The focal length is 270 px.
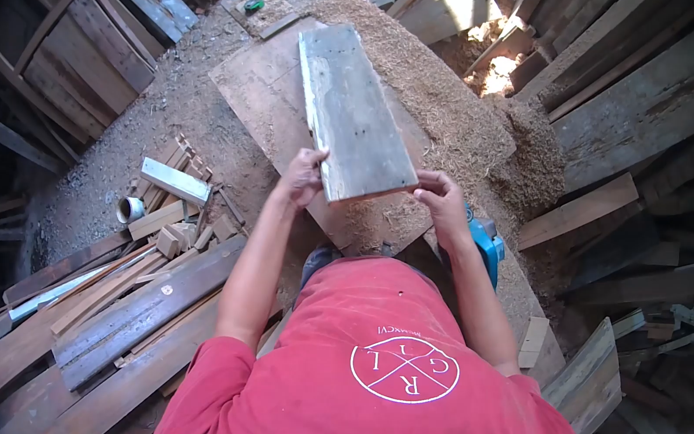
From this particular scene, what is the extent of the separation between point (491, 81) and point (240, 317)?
51.84 inches

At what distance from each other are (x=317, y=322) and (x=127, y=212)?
5.681 ft

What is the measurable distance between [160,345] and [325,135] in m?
0.977

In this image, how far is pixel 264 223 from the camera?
1.481 ft

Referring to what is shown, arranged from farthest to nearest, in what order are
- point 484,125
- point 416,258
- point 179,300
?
point 416,258 → point 179,300 → point 484,125

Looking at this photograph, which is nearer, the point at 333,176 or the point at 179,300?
the point at 333,176

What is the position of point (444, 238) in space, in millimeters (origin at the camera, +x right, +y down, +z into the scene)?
(167, 37, 439)

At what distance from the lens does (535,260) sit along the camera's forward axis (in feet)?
3.492

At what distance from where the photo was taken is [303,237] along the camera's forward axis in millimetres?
1398

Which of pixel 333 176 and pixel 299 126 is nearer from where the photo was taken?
pixel 333 176

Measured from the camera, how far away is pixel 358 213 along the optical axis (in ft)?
2.362

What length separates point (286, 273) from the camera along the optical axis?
140.9cm

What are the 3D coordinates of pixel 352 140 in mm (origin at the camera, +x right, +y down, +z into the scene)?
(11, -158, 541)

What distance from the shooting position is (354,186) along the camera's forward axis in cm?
49.9

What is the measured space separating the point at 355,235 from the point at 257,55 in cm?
69.9

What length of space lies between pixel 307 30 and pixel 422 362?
963 mm

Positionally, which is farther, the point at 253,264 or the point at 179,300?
the point at 179,300

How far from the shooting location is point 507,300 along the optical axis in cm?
68.6

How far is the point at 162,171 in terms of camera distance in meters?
1.324

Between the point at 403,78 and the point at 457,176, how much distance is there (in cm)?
34.5

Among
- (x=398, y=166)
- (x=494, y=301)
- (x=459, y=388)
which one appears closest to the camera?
(x=459, y=388)

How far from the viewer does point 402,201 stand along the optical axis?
0.712 meters

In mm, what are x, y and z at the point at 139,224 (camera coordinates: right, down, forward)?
(-1301, 36, 1322)
